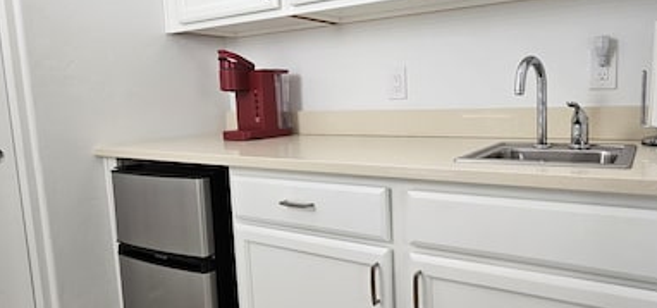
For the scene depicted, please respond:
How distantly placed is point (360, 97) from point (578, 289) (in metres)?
1.12

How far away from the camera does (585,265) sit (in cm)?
80

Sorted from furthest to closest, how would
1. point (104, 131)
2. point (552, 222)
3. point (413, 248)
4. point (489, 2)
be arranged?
point (104, 131)
point (489, 2)
point (413, 248)
point (552, 222)

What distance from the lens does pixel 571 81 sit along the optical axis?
1286 mm

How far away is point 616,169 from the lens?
82 cm

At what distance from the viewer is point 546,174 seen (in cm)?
81

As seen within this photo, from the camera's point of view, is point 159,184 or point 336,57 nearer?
point 159,184

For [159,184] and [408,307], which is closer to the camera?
[408,307]

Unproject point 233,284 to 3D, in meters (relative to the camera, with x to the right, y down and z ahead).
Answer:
(-0.27, 0.39, 1.47)

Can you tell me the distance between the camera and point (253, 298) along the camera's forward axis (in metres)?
1.41

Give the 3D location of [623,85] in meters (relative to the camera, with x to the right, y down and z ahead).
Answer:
(0.84, -0.20, 1.21)

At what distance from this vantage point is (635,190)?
0.72 metres

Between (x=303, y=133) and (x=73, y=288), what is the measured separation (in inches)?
36.8

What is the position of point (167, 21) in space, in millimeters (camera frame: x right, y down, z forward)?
(-605, -519, 1938)

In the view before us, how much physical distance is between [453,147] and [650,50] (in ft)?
2.01

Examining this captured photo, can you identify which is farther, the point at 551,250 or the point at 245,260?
the point at 245,260

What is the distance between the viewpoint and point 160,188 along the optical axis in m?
1.49

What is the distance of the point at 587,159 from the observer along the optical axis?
1.14 meters

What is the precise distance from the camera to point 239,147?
158cm

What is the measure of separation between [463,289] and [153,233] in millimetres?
995

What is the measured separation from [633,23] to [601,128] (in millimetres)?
307

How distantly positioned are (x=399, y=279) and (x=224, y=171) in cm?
63

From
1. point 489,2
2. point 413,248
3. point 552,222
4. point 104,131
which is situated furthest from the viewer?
point 104,131
